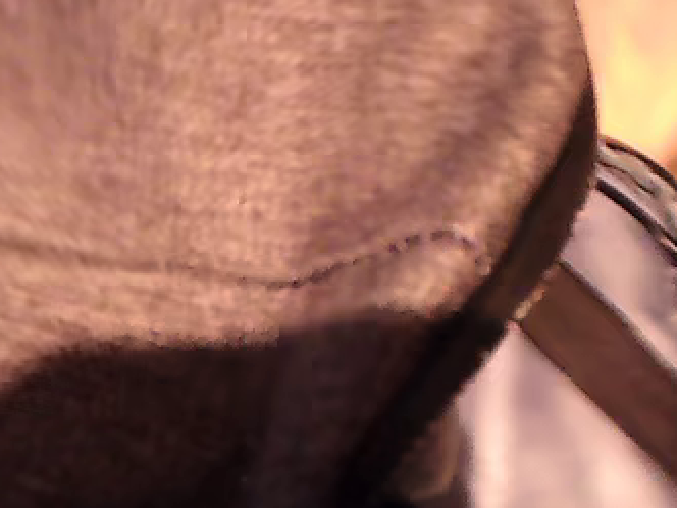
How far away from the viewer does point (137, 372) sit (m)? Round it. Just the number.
0.15
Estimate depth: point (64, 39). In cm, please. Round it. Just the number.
19
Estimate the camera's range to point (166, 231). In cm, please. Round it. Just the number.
17
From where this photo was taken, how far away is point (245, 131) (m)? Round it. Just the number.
0.18
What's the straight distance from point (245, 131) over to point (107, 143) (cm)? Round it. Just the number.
3
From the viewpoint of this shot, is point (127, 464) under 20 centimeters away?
yes
